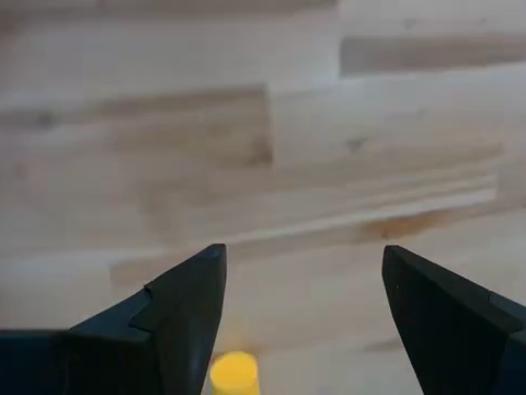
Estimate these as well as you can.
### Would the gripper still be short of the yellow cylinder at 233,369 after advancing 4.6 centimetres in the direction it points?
yes

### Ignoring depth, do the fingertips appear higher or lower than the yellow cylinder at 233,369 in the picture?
In the picture, the fingertips appear higher than the yellow cylinder at 233,369.

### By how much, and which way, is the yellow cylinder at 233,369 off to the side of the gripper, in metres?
From here, 0.039 metres to the left.

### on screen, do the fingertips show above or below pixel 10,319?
The fingertips appear above pixel 10,319 in the image.

